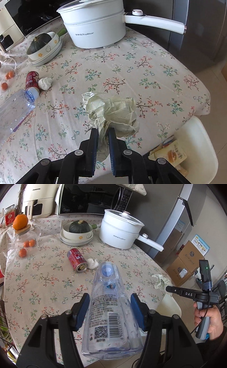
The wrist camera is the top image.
| farther target (the spot at (x=57, y=118), the crumpled pale green paper at (x=113, y=113)) | The spot at (x=57, y=118) |
| the spot at (x=125, y=53) vs the spot at (x=65, y=129) nearer camera | The spot at (x=65, y=129) |
| farthest of the spot at (x=100, y=176) and the spot at (x=142, y=81) | The spot at (x=142, y=81) |
| depth of the spot at (x=151, y=102) | 23.5 cm |
